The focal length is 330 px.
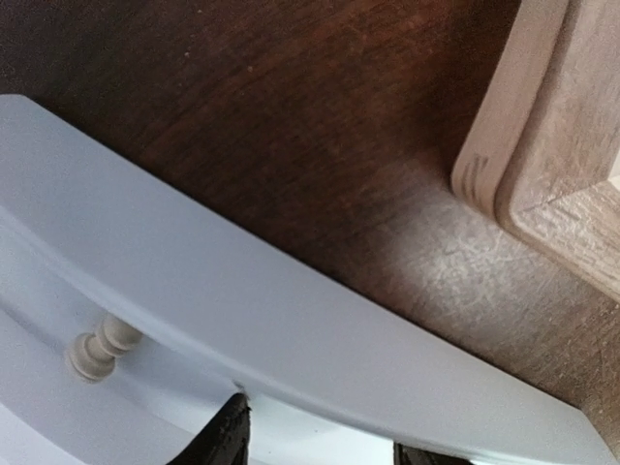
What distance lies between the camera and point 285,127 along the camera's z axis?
0.069 m

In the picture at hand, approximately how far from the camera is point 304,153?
7.1cm

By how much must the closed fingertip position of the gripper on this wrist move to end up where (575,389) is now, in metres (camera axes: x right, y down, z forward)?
(0.113, 0.012, 0.010)

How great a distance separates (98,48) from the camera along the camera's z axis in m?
0.060

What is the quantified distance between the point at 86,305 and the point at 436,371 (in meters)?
0.103

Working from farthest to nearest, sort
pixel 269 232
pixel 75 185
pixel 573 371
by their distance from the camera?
pixel 573 371 → pixel 269 232 → pixel 75 185

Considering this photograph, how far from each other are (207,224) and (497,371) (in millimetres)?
99

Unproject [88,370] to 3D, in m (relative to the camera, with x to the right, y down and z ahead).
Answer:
(-0.076, 0.042, 0.083)

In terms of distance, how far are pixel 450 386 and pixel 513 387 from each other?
4.0 centimetres

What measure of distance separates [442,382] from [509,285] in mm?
36

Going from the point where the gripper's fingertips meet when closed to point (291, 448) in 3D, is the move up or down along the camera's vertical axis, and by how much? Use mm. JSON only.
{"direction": "down", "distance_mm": 24}

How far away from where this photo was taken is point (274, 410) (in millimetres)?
96

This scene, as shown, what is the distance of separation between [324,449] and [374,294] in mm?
69

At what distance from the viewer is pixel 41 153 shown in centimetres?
5.1

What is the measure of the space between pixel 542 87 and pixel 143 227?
0.077 metres

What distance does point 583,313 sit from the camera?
0.288 ft

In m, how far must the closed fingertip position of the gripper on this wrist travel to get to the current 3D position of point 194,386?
0.042

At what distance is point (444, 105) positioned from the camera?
66 millimetres

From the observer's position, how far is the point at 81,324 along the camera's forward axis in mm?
86

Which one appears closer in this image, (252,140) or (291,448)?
(252,140)

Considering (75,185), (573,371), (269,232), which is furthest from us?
(573,371)

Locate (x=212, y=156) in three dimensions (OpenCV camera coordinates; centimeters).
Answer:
(-2.5, -2.0, 7.1)

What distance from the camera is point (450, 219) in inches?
3.00

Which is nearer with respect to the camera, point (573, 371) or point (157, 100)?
point (157, 100)

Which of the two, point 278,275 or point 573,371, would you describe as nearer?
point 278,275

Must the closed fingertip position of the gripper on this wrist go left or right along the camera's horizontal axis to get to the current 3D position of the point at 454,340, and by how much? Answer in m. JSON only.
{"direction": "right", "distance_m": 0.040}

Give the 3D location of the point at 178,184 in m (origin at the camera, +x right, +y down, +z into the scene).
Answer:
(-0.034, -0.014, 0.074)
